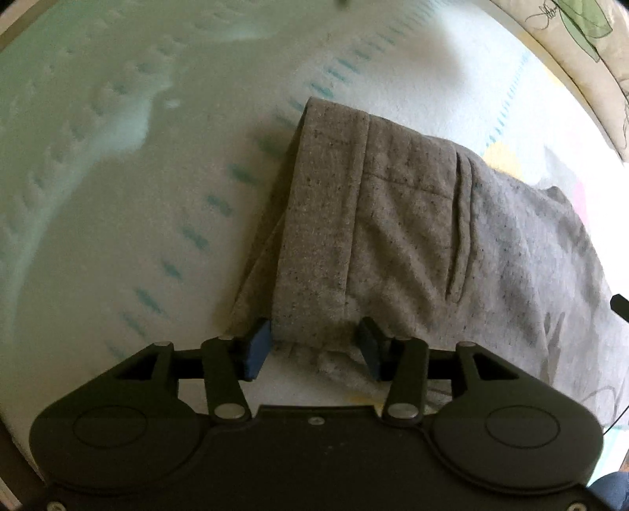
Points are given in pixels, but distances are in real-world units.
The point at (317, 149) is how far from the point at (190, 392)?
15.2 centimeters
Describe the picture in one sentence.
A black two-fingered gripper is positioned over a folded, speckled grey-brown garment lying on a pale, patterned soft surface.
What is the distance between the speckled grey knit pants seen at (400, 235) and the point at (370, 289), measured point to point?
3.3 centimeters
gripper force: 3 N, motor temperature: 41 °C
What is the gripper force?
The gripper force is 3 N.
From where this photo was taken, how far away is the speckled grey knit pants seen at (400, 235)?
15.4 centimeters
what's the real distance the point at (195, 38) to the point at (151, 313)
22.4 centimeters
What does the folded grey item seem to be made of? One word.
Fabric
